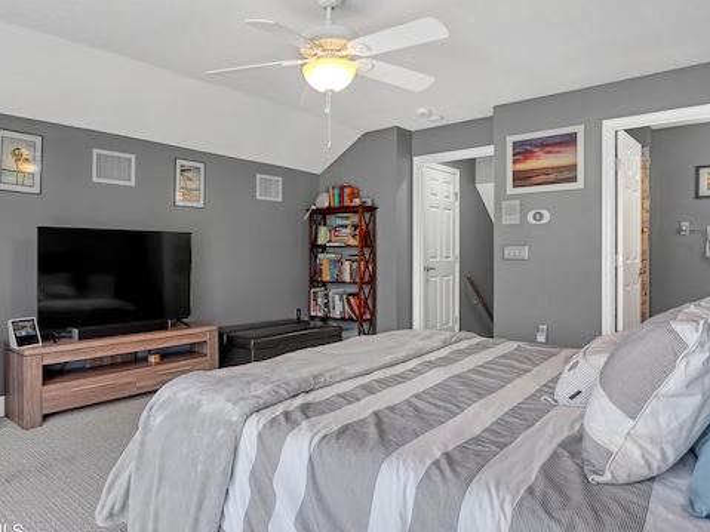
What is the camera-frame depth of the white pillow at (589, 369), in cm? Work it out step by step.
Edges: (604, 335), (563, 405)
True span across the line of sight ≈ 27.5 cm
Span in the image = sqrt((604 - 563)^2 + (405 - 335)^2) = 81 px
Focal length ≈ 500 px
Distance from the camera = focal length * true span / span in the image = 500 * 27.5 / 81 = 169.8 cm
